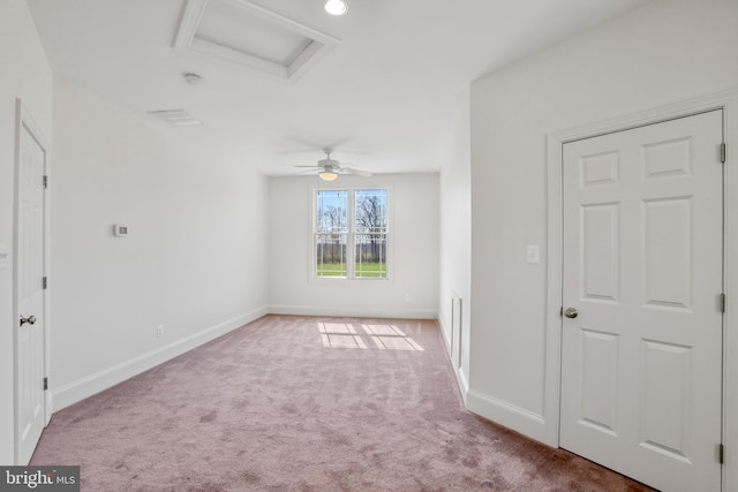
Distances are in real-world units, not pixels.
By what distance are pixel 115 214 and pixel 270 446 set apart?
8.55 feet

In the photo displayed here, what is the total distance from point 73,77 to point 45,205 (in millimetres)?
1086

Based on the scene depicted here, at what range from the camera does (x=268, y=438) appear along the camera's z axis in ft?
8.18

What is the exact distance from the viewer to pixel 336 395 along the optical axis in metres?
3.22

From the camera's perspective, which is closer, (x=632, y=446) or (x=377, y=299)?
(x=632, y=446)

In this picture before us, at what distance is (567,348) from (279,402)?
2.32 m

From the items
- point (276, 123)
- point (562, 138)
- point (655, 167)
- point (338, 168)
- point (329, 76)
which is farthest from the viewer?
point (338, 168)

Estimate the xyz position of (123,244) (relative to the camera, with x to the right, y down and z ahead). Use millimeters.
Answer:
(-2424, -11, 3498)

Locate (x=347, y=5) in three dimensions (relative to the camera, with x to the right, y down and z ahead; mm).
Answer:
(-121, -1371, 2012)

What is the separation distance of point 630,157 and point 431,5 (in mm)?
1452

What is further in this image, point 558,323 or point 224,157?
point 224,157

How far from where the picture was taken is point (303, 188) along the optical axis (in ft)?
22.5

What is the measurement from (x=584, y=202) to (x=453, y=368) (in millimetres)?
2319

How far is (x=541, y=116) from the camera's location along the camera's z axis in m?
2.48

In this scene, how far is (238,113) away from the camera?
362 centimetres

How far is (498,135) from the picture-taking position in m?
2.72

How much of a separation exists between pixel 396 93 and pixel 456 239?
171cm

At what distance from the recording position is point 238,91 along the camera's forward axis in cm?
312

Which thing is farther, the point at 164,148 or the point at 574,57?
the point at 164,148

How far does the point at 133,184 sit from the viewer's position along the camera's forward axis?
3.60 meters

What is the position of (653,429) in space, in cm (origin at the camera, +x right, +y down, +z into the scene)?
(161, 104, 200)

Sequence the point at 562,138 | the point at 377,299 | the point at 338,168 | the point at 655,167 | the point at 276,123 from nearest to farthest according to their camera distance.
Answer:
the point at 655,167
the point at 562,138
the point at 276,123
the point at 338,168
the point at 377,299

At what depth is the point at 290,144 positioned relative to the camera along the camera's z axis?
4.71 metres
